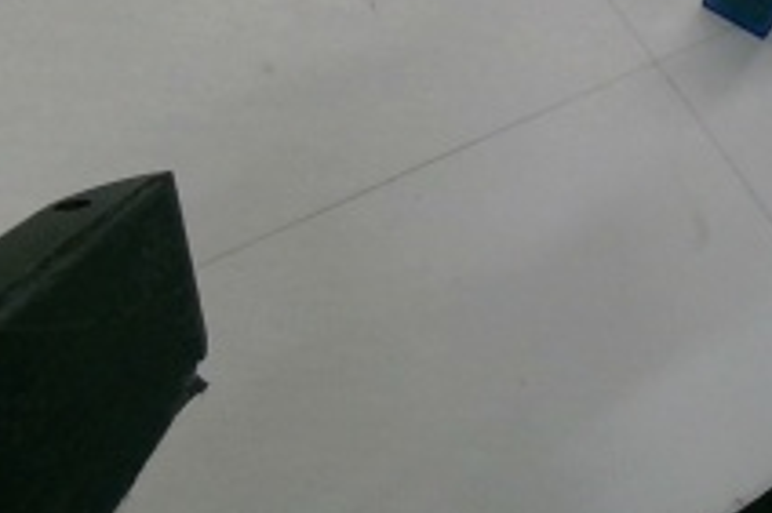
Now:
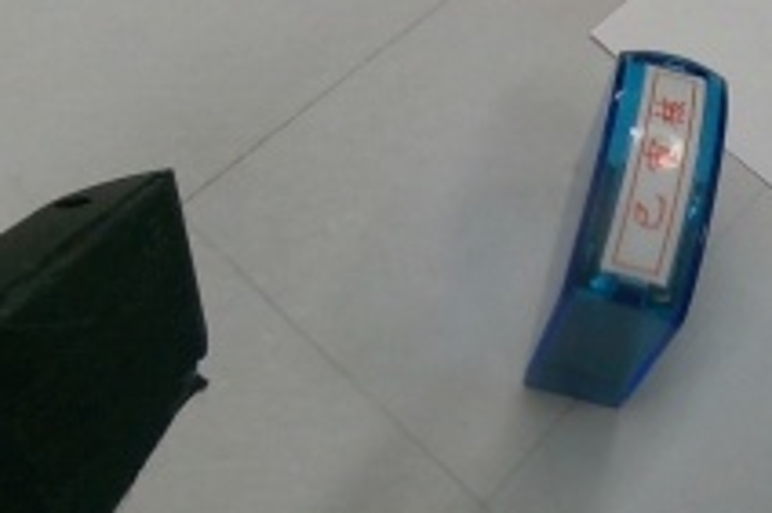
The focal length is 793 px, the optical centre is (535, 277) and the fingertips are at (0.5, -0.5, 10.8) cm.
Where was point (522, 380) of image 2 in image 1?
[701, 1]
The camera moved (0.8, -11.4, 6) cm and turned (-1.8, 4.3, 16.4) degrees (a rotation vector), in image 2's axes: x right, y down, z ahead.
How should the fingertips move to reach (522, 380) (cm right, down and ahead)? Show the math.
Same point in image 1: (701, 1)
Lens distortion: small
With the camera's turn undone = (701, 1) rotated by (1.8, -4.3, -16.4) degrees = (554, -52)
Disparity in y = -52 - 380 = -432 px
Pixels from centre = -52 - 277 = -329 px
Depth = (focal length × move down - pixels from centre × move ahead) / disparity = (793 × (-11.4) - (-329) × 6) / (-432) = (-9040.2 - (-1974)) / (-432) = -7066.2 / (-432) = 16.4 cm
Right of the camera = (x - centre x) × depth / focal length = (522 - 535) × 16.4 / 793 = -0.3 cm
Down from the camera = (y - centre y) × depth / focal length = (380 - 277) × 16.4 / 793 = 2.1 cm
From the fingertips = (right, down, depth) - fingertips = (-0.3, 2.1, 16.4) - (0.5, -0.5, 10.8) = (-0.8, 2.6, 5.6) cm
Would the fingertips close on that exact spot? no
